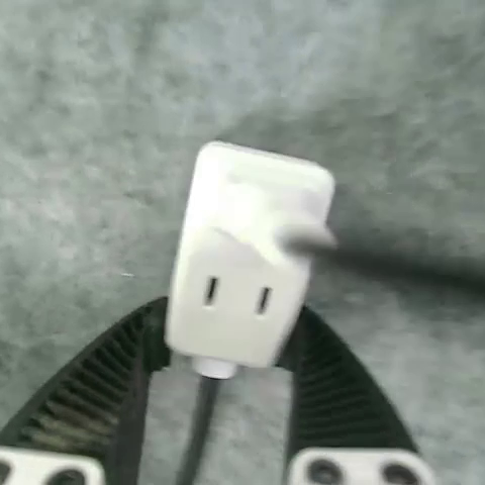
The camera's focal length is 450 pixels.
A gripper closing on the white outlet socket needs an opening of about 29 mm.
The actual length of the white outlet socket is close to 51 mm.
